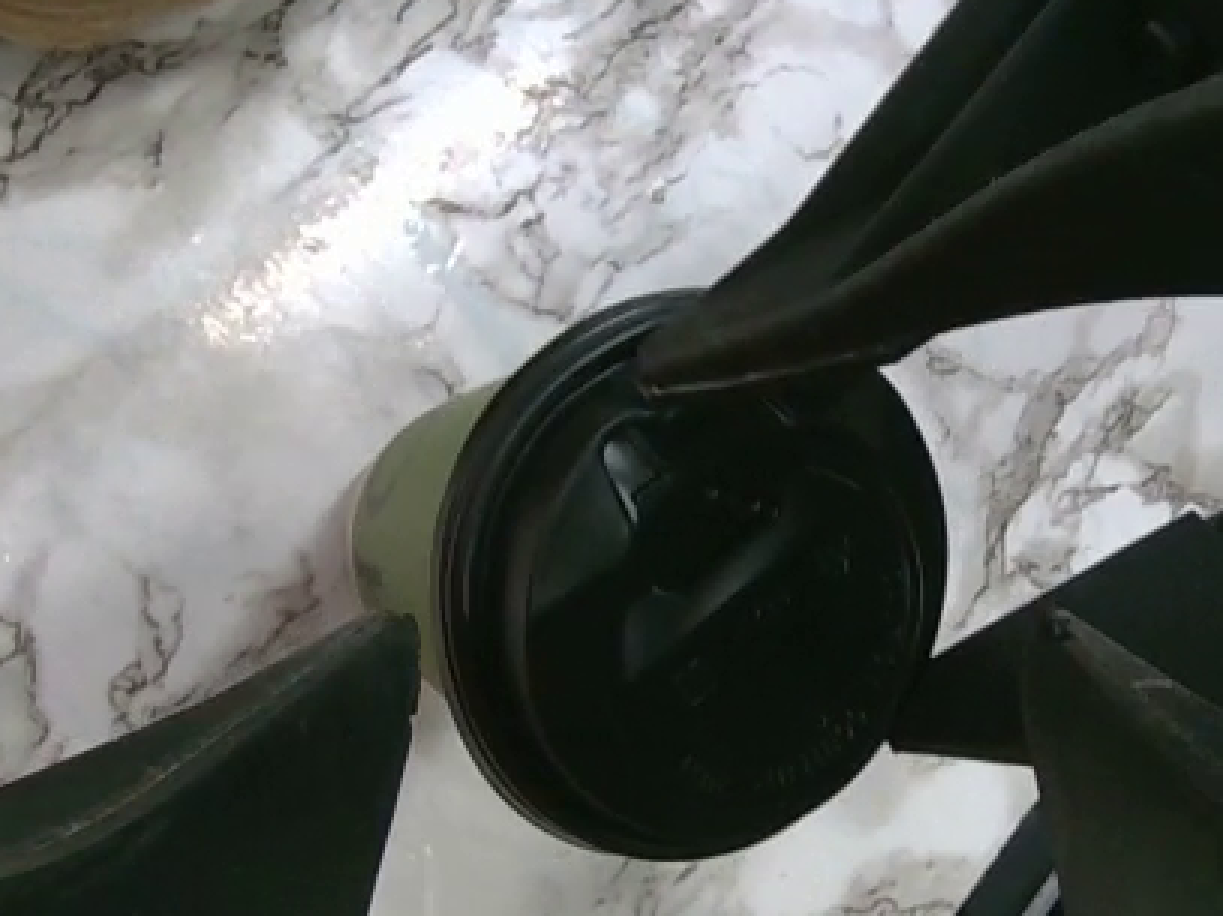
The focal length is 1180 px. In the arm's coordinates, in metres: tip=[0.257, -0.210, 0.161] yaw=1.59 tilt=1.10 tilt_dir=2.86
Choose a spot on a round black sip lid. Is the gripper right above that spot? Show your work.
Round black sip lid: pixel (686, 596)
Where the gripper would land: (644, 642)
Gap right in the image ≈ 0.007 m
Gap up in the image ≈ 0.007 m
Image right, in the arm's axes = (cos(yaw), sin(yaw)) = (cos(1.59), sin(1.59)) = (-0.019, 1.000)
Image up, in the arm's axes = (-sin(yaw), cos(yaw)) = (-1.000, -0.019)
Move = gap right · image right + gap up · image up = 0.007 · (-0.019, 1.000) + 0.007 · (-1.000, -0.019) = (-0.007, 0.007) m
New position = tip + move = (0.257, -0.210) + (-0.007, 0.007) = (0.250, -0.203) m
Length of the move = √((-0.007)² + 0.007²) = 0.010 m
Lined up (within 0.02 m)? 0.010 < 0.02, so yes
